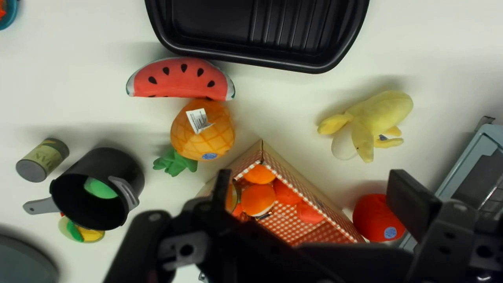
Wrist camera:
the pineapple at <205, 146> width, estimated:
8 cm
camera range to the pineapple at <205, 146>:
36 cm
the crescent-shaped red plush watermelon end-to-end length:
12 cm
